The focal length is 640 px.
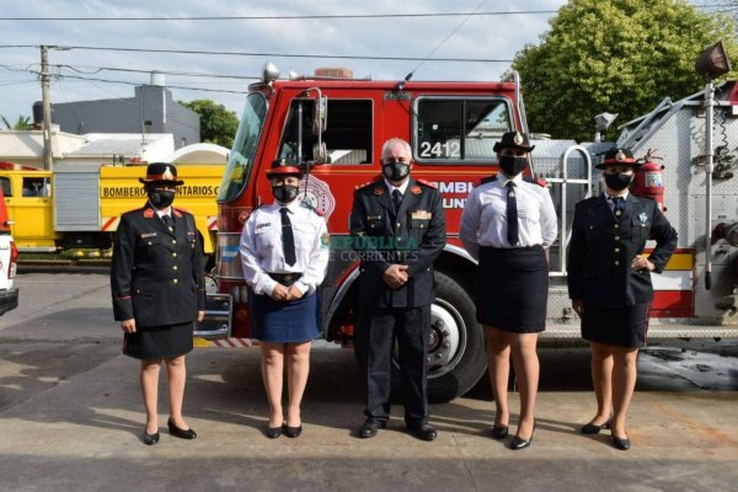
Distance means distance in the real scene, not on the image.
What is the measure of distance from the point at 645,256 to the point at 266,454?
2.82m

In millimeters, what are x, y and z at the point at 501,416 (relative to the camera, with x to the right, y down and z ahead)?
(890, 1146, 4332)

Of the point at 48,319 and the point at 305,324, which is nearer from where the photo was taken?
the point at 305,324

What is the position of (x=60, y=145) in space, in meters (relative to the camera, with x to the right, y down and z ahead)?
(-14.04, -4.57, 29.33)

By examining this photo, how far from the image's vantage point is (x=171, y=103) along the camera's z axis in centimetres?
4206

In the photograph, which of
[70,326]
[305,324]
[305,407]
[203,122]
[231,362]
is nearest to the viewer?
[305,324]

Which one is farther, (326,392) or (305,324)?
(326,392)

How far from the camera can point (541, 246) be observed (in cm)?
423

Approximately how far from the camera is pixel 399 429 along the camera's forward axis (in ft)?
14.7

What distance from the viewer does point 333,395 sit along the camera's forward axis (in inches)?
214

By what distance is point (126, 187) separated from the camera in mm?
15891

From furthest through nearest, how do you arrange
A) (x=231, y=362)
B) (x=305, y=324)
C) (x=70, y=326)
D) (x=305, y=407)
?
1. (x=70, y=326)
2. (x=231, y=362)
3. (x=305, y=407)
4. (x=305, y=324)

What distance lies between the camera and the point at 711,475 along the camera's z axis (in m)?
3.74

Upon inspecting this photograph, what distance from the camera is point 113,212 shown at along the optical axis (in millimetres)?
15852

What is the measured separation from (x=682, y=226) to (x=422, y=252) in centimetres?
227

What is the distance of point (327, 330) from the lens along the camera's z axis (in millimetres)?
4906

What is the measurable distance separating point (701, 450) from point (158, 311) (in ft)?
11.8

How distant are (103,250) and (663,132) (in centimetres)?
1462

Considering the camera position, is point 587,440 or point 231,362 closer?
point 587,440

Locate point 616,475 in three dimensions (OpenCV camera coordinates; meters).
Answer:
(1.44, 1.33, 3.74)

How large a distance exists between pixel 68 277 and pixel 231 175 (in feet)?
38.5

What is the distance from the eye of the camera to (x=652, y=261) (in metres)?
4.21

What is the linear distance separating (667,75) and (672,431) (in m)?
15.5
